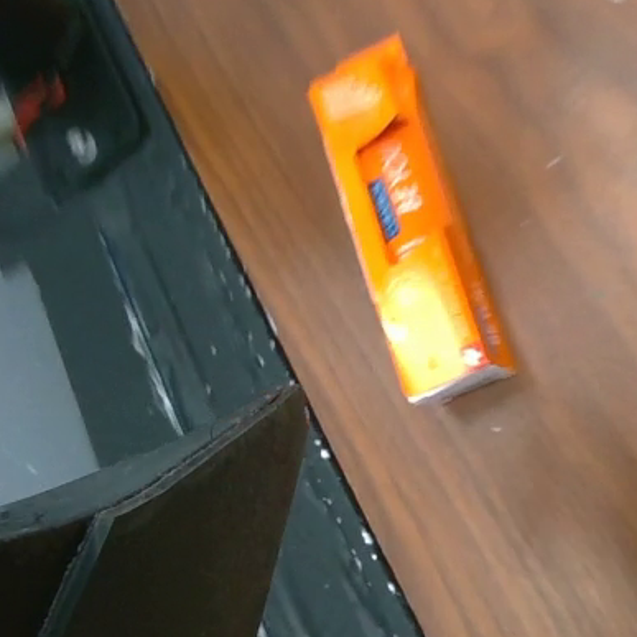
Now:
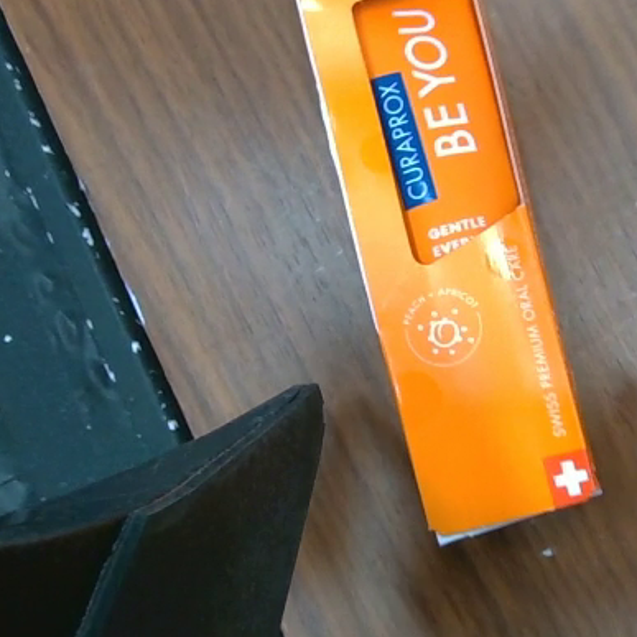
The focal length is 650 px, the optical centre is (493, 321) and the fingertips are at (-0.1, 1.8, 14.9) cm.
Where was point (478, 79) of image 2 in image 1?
[423, 171]
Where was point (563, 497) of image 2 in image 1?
[470, 369]
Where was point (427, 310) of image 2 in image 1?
[396, 286]
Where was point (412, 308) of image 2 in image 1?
[389, 287]
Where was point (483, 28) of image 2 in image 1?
[425, 145]
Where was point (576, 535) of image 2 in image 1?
[514, 419]
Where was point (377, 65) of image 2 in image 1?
[370, 176]
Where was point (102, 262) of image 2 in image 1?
[256, 304]
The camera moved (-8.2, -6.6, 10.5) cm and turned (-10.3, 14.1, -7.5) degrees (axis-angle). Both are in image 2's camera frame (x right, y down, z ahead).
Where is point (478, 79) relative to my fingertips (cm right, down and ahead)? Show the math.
Match in image 1: (423, 171)
Lens distortion: small
With the camera's turn undone = (423, 171) rotated by (10.3, -14.1, 7.5) degrees = (275, 8)
Parallax in x = 275 - 478 = -203 px
Pixels from centre = 275 - 493 = -218 px
Depth = (focal length × move right - pixels from centre × move ahead) / parallax = (650 × (-8.2) - (-218) × 10.5) / (-203) = (-5330 - (-2289)) / (-203) = -3041 / (-203) = 15.0 cm
Right of the camera = (x - centre x) × depth / focal length = (478 - 493) × 15.0 / 650 = -0.3 cm
Down from the camera = (y - centre y) × depth / focal length = (79 - 321) × 15.0 / 650 = -5.6 cm
From the fingertips = (right, down, depth) - fingertips = (-0.3, -5.6, 15.0) - (-0.1, 1.8, 14.9) = (-0.2, -7.4, 0.1) cm
Would closing now pinch that exact spot? no
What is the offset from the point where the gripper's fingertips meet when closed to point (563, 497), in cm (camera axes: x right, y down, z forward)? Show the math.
Match in image 1: (470, 369)
Lens distortion: small
With the camera's turn undone = (470, 369) rotated by (10.3, -14.1, 7.5) degrees = (306, 237)
Parallax in y = 237 - 497 = -260 px
Pixels from centre = 237 - 321 = -84 px
Depth = (focal length × move down - pixels from centre × move ahead) / parallax = (650 × (-6.6) - (-84) × 10.5) / (-260) = (-4290 - (-882)) / (-260) = -3408 / (-260) = 13.1 cm
Right of the camera = (x - centre x) × depth / focal length = (563 - 493) × 13.1 / 650 = 1.4 cm
Down from the camera = (y - centre y) × depth / focal length = (497 - 321) × 13.1 / 650 = 3.5 cm
From the fingertips = (right, down, depth) - fingertips = (1.4, 3.5, 13.1) - (-0.1, 1.8, 14.9) = (1.5, 1.7, -1.8) cm
Would closing now pinch that exact spot? maybe
